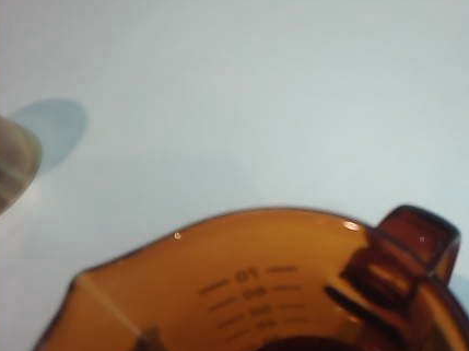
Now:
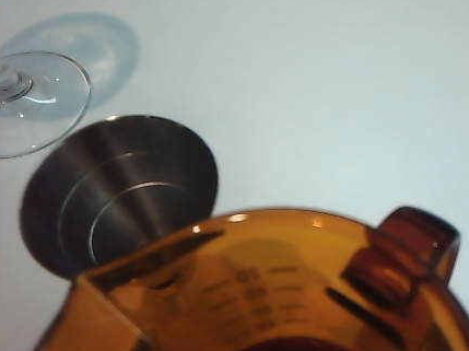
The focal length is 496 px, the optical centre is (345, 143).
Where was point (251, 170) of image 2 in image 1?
[43, 45]
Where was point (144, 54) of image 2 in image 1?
out of view
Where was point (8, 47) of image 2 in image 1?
out of view
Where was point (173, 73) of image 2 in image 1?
out of view
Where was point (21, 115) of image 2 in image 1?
out of view
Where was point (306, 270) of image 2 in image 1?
moved
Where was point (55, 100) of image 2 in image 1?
out of view
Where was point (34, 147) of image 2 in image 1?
out of view
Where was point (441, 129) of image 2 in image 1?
out of view
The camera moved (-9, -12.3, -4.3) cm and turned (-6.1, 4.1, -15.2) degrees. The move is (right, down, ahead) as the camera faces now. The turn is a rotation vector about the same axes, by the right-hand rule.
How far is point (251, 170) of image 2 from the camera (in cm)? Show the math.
Match in image 1: (43, 45)
Lens distortion: small
Corrected for the turn = (43, 45) rotated by (6.1, -4.1, 15.2) degrees = (27, -105)
Disparity in y = -105 - 170 = -275 px
Pixels from centre = -105 - 143 = -248 px
Depth = (focal length * move down - pixels from centre * move ahead) / disparity = (496 * (-12.3) - (-248) * (-4.3)) / (-275) = (-6100.8 - 1066.4) / (-275) = -7167.2 / (-275) = 26.1 cm
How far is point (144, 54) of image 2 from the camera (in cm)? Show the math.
Match in image 1: out of view, so can't triangulate
Depth: about 30.5 cm
